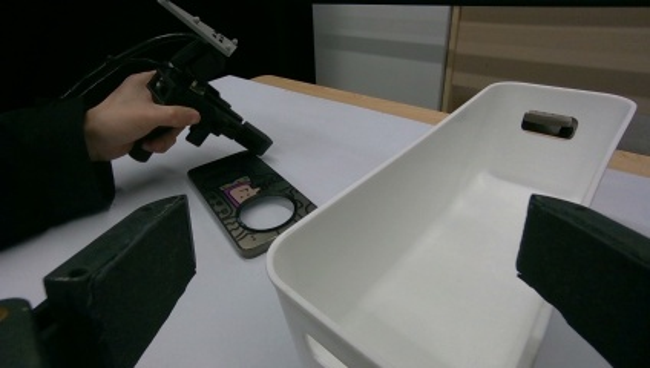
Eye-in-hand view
Looking at the point at column 269, row 155 and the point at column 181, row 281, the camera sits closer to the point at column 181, row 281.
Between the point at column 157, row 97 and the point at column 581, row 54, the greater distance from the camera belongs to the point at column 581, row 54.
The point at column 256, row 302 is at a depth of 23 centimeters.
The image puts the point at column 529, row 305 at a depth of 21 centimeters.
The z-distance from the camera to the point at column 517, row 285 is 22 centimeters.
